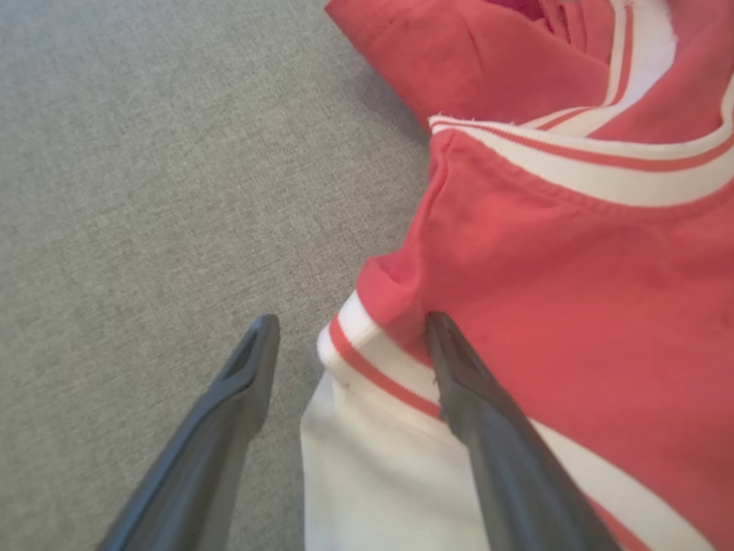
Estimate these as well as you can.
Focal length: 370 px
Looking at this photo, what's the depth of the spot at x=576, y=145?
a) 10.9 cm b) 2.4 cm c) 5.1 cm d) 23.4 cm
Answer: a) 10.9 cm
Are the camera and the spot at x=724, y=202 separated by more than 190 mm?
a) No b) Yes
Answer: a) No
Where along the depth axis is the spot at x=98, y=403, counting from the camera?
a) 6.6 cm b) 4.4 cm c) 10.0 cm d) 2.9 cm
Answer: c) 10.0 cm
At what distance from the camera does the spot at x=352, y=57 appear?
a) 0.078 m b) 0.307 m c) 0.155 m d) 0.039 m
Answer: c) 0.155 m
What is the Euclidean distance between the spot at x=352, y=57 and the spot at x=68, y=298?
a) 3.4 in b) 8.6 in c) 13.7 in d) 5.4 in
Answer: d) 5.4 in
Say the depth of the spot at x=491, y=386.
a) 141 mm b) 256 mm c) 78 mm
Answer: c) 78 mm
